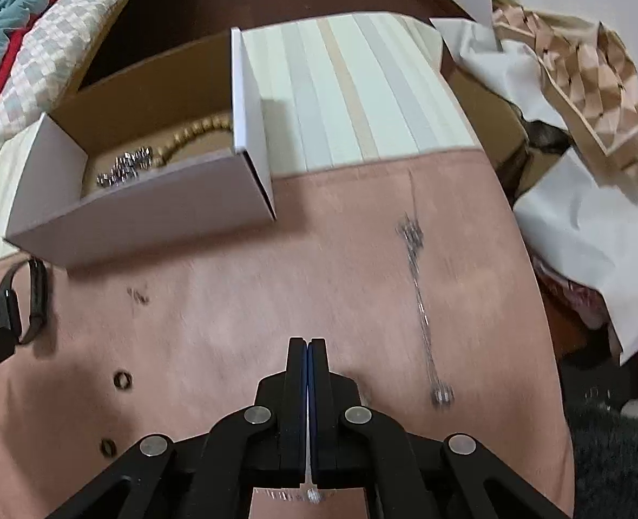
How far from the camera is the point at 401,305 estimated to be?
18.2 centimetres

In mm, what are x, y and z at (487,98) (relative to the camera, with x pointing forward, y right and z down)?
(571, 352, -333)

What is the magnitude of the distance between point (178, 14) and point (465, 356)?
68.76 inches

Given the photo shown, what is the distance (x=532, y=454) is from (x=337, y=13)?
1.358m

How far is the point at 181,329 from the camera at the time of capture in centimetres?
18.8

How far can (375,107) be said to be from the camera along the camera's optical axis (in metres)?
0.235

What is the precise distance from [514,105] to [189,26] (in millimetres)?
1294

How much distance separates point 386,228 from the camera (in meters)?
0.199

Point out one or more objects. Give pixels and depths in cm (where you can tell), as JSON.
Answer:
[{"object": "pink suede mat", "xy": [211, 306], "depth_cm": 19.2}, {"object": "thin silver chain", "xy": [308, 493]}]

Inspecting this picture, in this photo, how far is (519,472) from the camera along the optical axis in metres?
0.139

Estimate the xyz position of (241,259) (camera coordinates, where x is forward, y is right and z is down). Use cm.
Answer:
(20.1, -4.7, 0.0)

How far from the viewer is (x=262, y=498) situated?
149 mm

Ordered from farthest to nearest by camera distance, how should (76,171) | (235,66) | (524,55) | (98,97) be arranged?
(524,55), (76,171), (98,97), (235,66)

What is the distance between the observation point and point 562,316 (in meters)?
0.568

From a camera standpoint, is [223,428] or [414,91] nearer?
[223,428]

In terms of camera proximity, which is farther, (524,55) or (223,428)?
(524,55)

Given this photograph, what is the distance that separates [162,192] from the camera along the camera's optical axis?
6.12 inches

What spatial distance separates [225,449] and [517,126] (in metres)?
0.665
